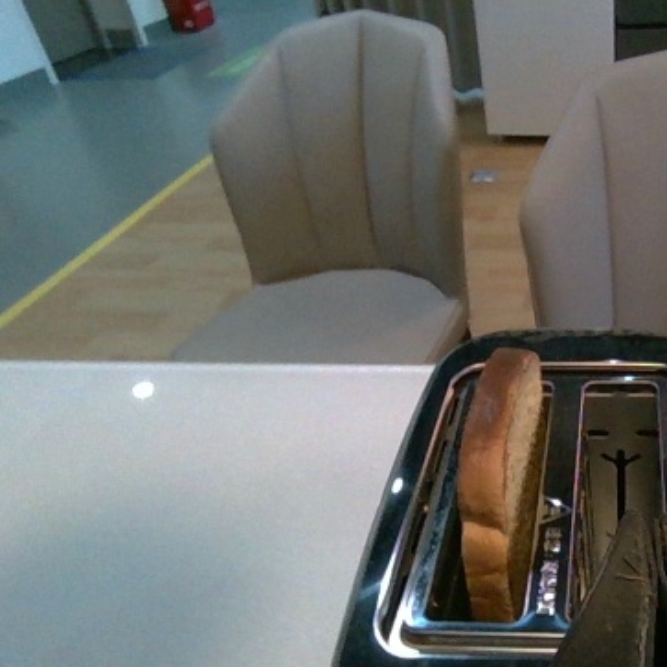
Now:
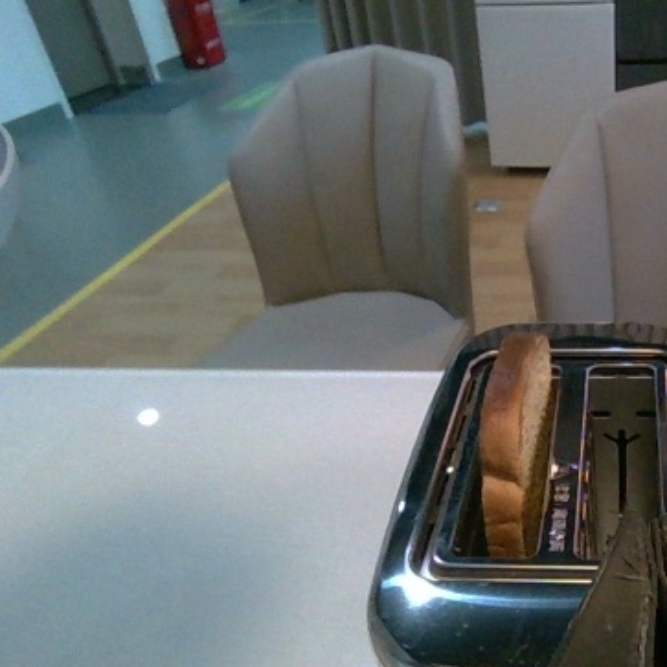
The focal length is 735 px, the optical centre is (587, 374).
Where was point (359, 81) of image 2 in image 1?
[346, 49]
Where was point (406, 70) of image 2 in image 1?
[395, 37]
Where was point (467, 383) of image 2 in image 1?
[449, 401]
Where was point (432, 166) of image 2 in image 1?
[424, 139]
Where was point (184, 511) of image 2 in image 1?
[156, 520]
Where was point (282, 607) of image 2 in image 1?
[257, 628]
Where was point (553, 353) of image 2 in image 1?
[545, 368]
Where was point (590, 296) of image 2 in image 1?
[587, 277]
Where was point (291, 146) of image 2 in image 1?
[276, 117]
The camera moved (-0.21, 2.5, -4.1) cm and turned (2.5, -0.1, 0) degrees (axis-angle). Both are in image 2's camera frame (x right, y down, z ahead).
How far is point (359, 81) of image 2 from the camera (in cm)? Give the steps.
In image 1: (346, 49)
Lens distortion: small
Without the rotation = (346, 49) rotated by (-2.5, 0.1, 0) degrees = (352, 87)
Parallax in x = 352 − 359 = -7 px, too small to triangulate
Depth ≈ 136.5 cm
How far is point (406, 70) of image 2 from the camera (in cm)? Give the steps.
In image 1: (395, 37)
Lens distortion: small
Without the rotation = (395, 37) rotated by (-2.5, 0.1, 0) degrees = (400, 75)
Parallax in x = 400 − 406 = -6 px, too small to triangulate
Depth ≈ 133.4 cm
